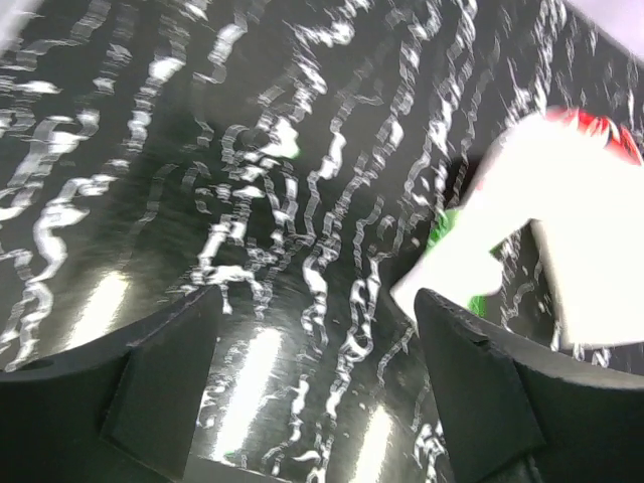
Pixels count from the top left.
The depth of pixel <383, 122> is 42.7 centimetres.
The depth of the table located at <317, 302> is 37.5 centimetres.
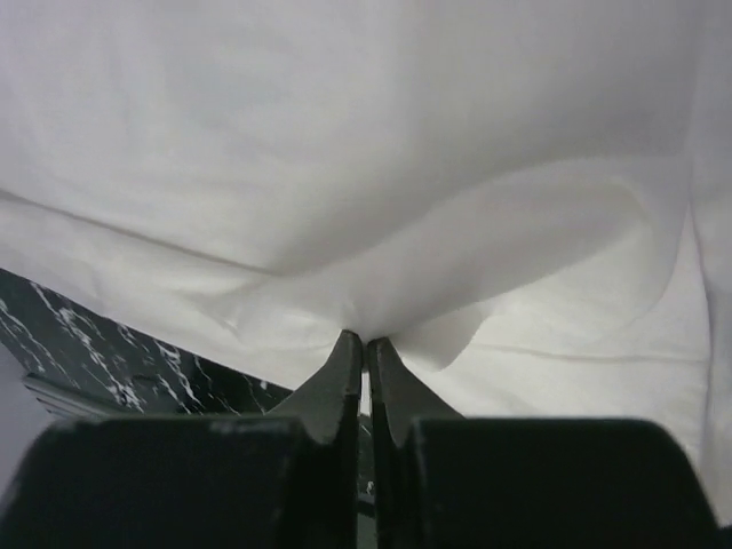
The depth of the white t-shirt located at <376, 206> is 20.7 centimetres.
The depth of pixel <315, 192> is 21.8 centimetres.
